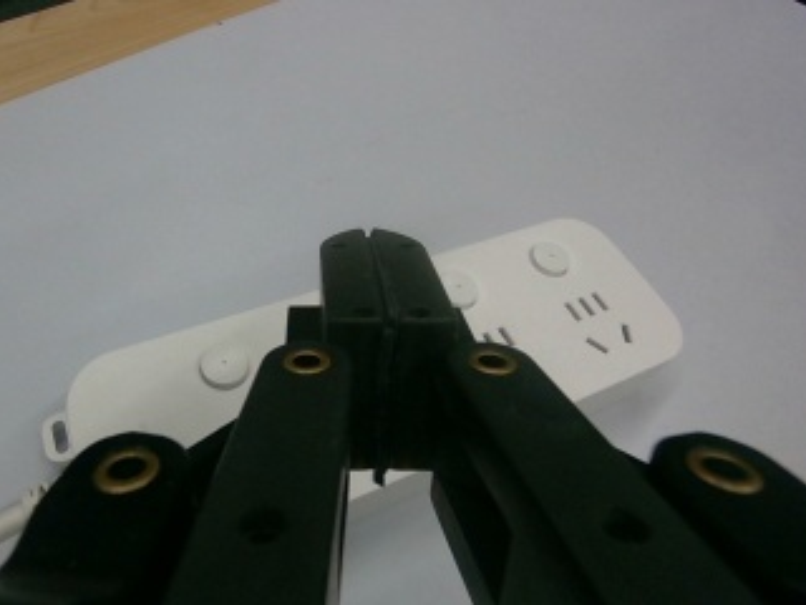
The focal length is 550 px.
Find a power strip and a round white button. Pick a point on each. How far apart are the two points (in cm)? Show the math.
Power strip: pixel (555, 296), depth ~ 19.8 cm
Round white button: pixel (225, 359), depth ~ 16.7 cm
Offset across the image ~ 11.5 cm
Depth offset = 19.8 - 16.7 = 3.1 cm
Total distance = sqrt(offset across the image**2 + depth offset**2) = sqrt(11.5**2 + 3.1**2) = 11.9 cm
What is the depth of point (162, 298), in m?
0.22
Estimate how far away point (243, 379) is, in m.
0.17
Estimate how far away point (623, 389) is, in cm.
19.6
